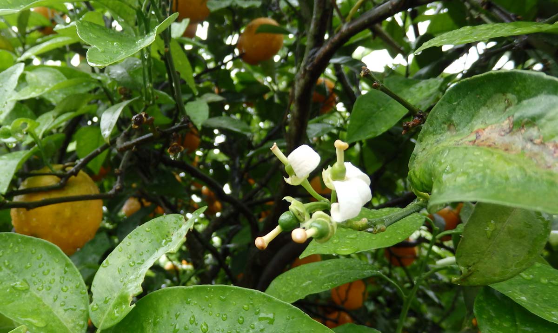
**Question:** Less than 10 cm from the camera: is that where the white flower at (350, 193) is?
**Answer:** nope

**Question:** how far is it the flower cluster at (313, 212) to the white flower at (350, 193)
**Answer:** ~2.9 cm

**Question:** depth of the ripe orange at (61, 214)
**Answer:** ~47.7 cm

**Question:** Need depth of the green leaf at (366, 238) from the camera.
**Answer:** ~31.1 cm

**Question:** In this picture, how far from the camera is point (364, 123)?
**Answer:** ~39.3 cm

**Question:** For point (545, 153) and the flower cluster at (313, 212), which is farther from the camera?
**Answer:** the flower cluster at (313, 212)

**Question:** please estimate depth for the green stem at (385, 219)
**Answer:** ~27.4 cm

